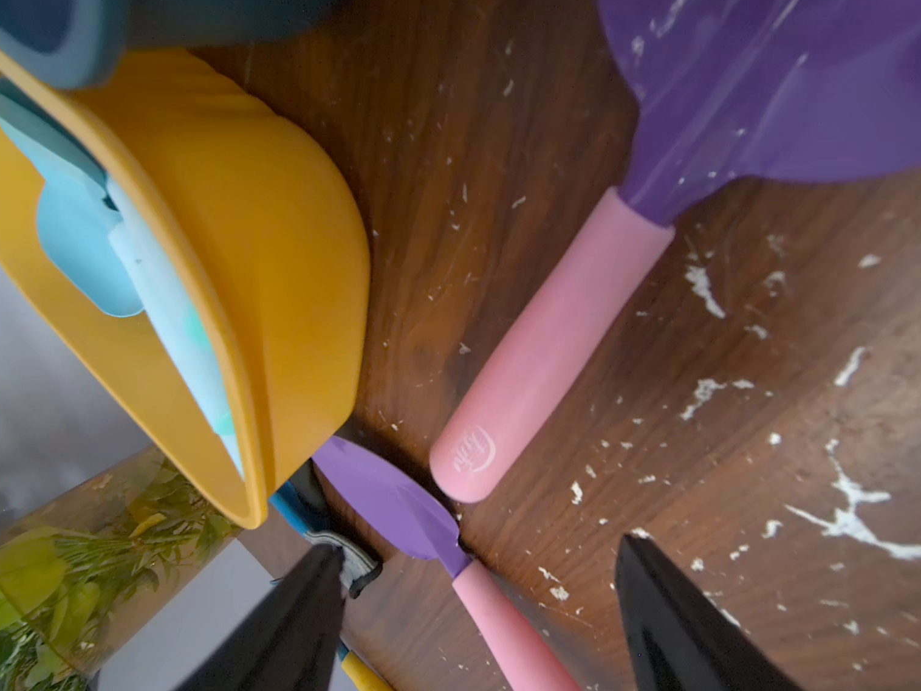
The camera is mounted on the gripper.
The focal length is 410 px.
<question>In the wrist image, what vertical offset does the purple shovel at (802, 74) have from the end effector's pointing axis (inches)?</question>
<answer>Offset is 3.7 in up.</answer>
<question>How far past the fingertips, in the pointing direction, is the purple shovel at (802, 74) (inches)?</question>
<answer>Roughly 0.6 in.</answer>
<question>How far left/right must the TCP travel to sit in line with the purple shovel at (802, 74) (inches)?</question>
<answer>About 2.2 in to the right, I think.</answer>
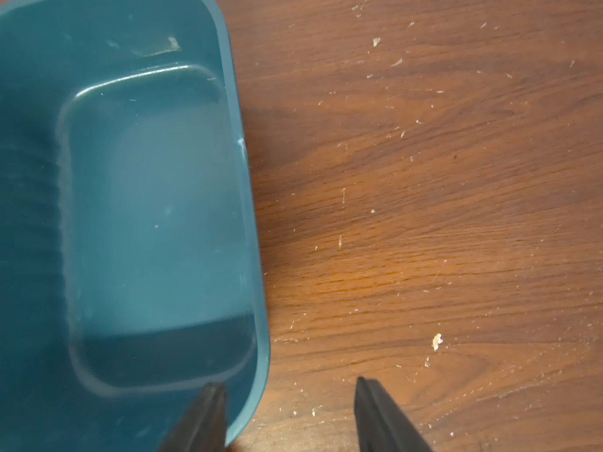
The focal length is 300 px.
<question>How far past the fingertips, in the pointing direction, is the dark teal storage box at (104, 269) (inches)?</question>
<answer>Roughly 4.6 in.</answer>
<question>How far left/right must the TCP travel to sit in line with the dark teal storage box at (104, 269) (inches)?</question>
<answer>About 5.0 in to the left, I think.</answer>
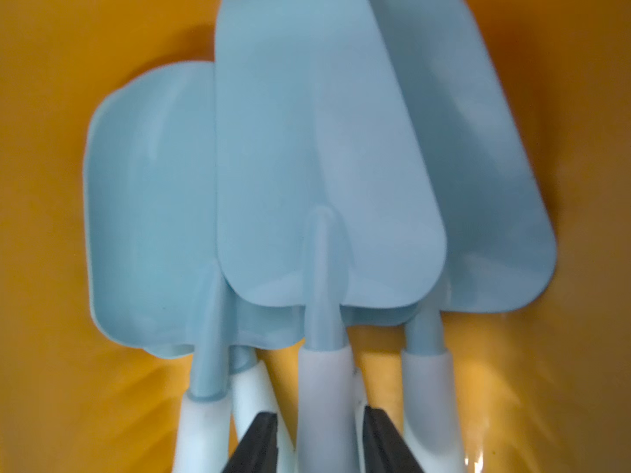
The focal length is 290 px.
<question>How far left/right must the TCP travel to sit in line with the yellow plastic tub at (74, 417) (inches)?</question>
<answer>About 2.9 in to the left, I think.</answer>
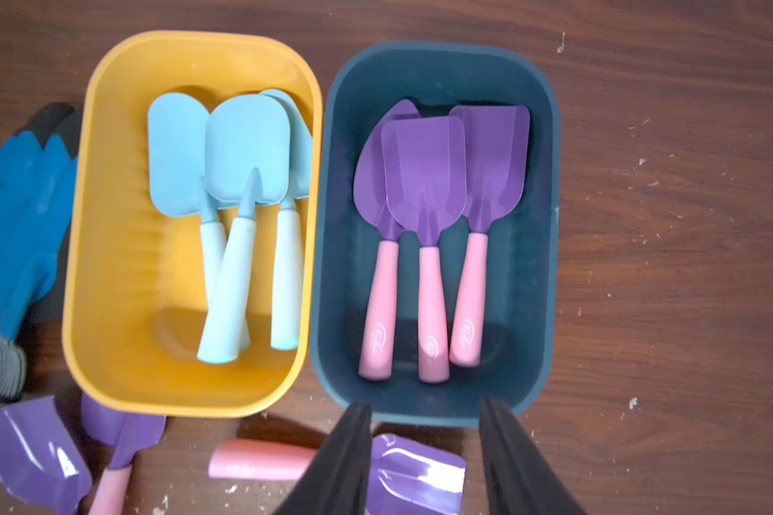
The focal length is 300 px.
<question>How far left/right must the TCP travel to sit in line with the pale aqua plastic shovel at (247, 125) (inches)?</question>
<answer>About 5.5 in to the left, I think.</answer>
